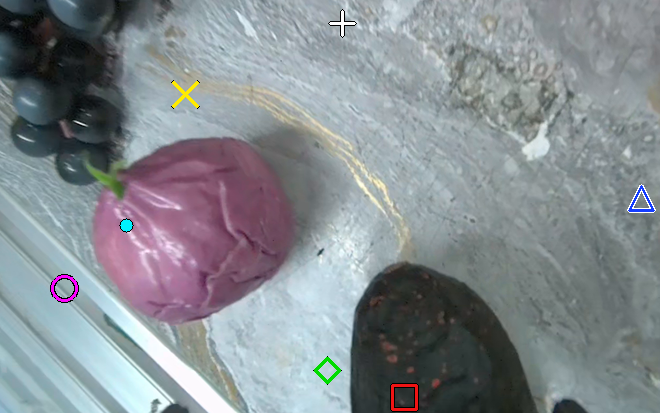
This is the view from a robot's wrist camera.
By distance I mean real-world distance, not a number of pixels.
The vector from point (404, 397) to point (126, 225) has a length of 8 cm.
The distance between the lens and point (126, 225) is 13 cm.
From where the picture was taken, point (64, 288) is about 22 cm away.
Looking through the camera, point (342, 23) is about 15 cm away.
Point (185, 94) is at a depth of 18 cm.
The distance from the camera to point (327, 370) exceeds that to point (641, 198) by 5 cm.
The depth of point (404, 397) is 11 cm.
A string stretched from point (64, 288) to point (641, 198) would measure 24 cm.
